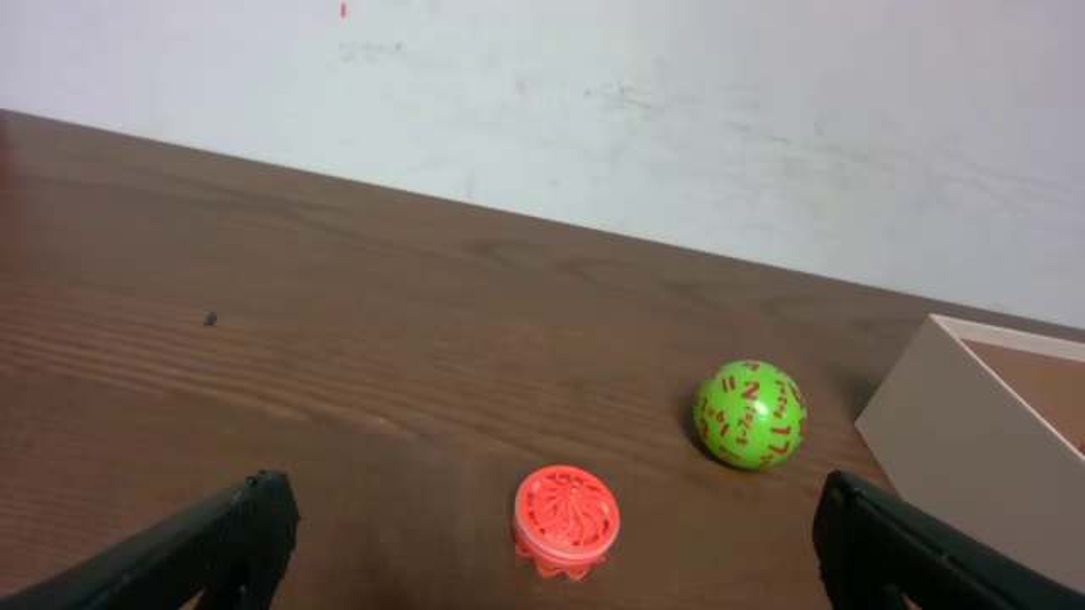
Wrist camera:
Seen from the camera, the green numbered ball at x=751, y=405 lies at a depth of 12.4in.
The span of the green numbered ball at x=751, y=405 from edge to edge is 2.5in.
